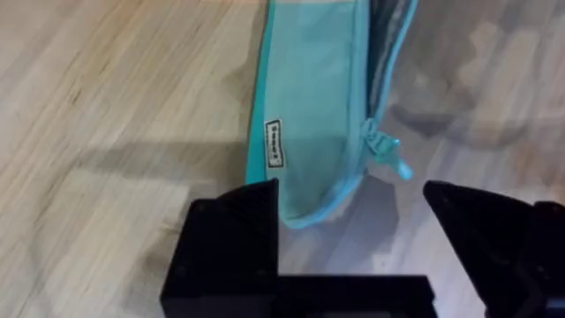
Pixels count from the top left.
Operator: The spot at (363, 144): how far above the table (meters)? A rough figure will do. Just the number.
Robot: 0.09
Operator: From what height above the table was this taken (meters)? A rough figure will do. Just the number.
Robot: 0.26
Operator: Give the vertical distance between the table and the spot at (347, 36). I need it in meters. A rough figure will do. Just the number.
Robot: 0.09
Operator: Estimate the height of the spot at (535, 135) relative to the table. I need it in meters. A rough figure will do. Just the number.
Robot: 0.00
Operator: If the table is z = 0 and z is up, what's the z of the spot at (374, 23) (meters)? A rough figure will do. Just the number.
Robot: 0.09
